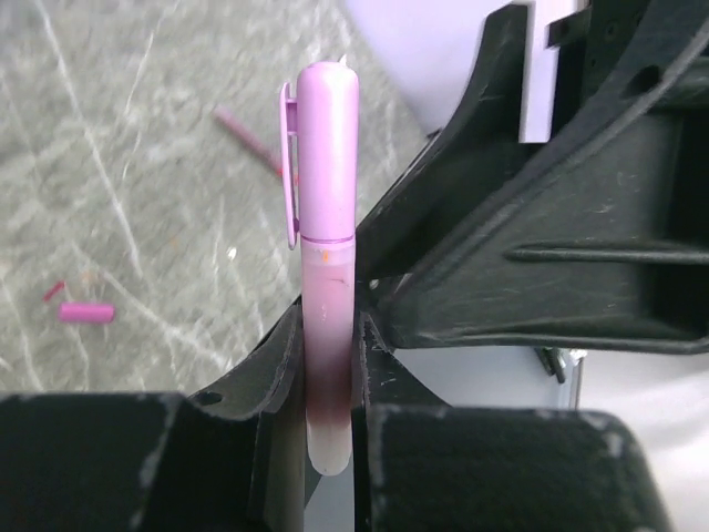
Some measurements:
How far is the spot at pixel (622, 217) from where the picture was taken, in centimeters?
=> It's about 10.7 centimeters away.
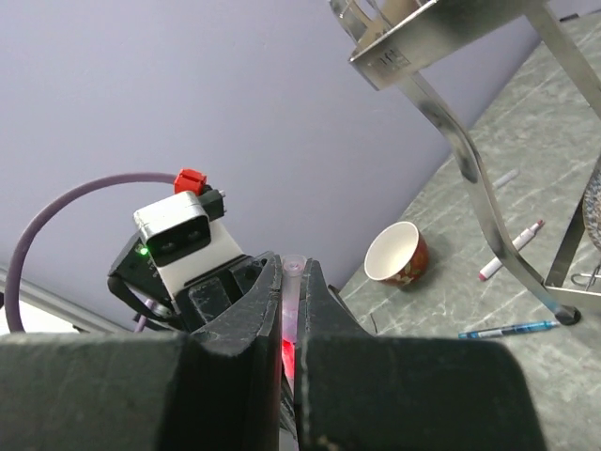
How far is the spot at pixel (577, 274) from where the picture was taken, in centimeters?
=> It's about 38.3 centimeters away.
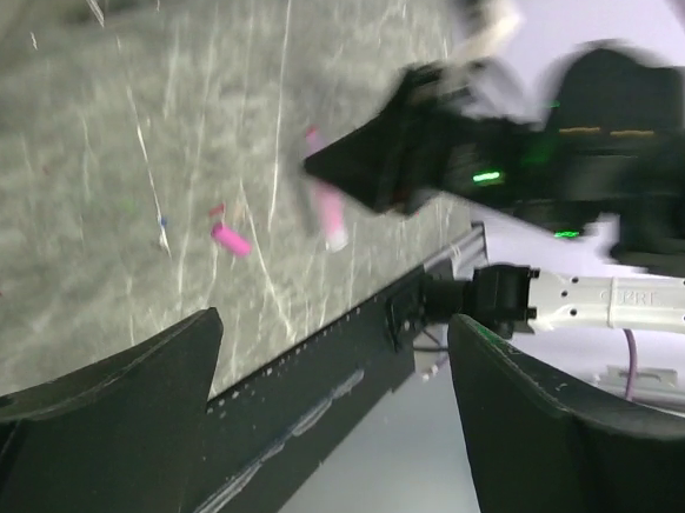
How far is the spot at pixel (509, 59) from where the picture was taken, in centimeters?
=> It's about 74.9 centimeters away.
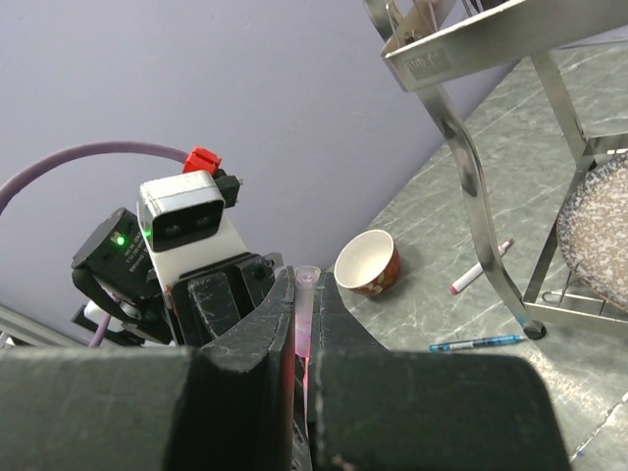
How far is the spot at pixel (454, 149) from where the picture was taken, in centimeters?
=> It's about 34.3 centimeters away.
